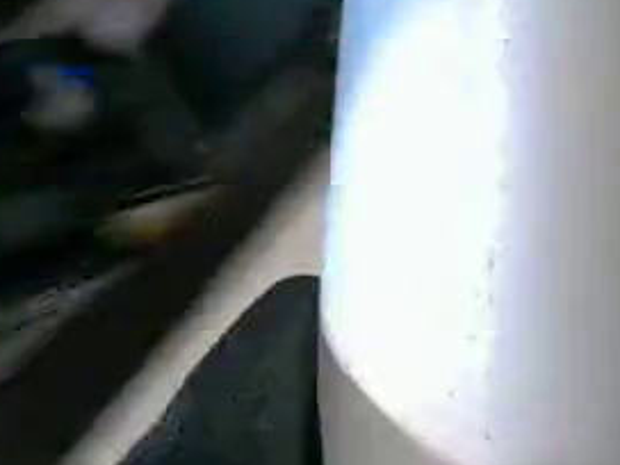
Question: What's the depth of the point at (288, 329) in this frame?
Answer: 90 millimetres.

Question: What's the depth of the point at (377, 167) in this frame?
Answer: 87 millimetres.

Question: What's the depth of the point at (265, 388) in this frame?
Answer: 82 millimetres.

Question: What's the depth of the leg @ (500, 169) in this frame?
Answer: 80 millimetres.

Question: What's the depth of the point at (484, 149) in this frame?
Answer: 81 millimetres.

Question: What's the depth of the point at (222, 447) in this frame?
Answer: 75 millimetres.

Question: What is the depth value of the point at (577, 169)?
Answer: 79 millimetres.

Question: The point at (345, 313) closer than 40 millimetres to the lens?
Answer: No.

